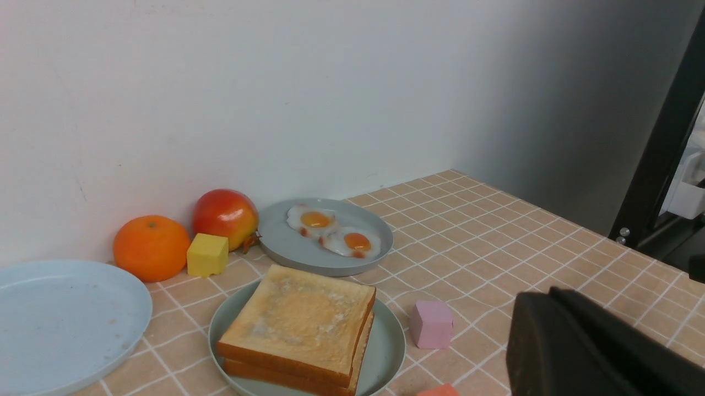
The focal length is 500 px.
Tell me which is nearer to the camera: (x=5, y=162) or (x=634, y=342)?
(x=634, y=342)

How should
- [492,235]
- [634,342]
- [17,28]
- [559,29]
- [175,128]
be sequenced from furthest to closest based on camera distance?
[559,29] → [492,235] → [175,128] → [17,28] → [634,342]

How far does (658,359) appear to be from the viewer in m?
0.081

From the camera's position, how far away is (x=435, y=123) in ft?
2.915

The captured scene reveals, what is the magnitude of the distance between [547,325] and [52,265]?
0.538 metres

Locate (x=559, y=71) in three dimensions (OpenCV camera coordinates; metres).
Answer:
(0.450, -0.294, 1.104)

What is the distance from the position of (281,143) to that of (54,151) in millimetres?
267

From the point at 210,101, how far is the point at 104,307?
0.243 m

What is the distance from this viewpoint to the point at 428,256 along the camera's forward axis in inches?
27.41

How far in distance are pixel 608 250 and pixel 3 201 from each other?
0.800 meters

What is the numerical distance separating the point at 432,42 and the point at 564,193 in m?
0.821

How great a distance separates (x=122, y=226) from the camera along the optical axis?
55.7cm

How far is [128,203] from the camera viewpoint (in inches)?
21.68

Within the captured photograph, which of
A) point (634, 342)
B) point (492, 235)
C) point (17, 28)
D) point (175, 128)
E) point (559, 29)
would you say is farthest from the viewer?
point (559, 29)

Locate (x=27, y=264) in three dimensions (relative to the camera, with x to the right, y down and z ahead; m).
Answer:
(-0.325, 0.060, 0.494)

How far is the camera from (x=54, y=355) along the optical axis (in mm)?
421

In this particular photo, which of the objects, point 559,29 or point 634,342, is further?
point 559,29

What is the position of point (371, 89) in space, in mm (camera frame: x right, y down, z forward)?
(23, -171, 741)

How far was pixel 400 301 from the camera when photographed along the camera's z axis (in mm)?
591

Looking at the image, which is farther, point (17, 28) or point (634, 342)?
point (17, 28)

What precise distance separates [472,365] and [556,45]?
0.790m

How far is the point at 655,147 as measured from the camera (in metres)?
0.765

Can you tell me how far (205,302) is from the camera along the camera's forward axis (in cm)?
52.8
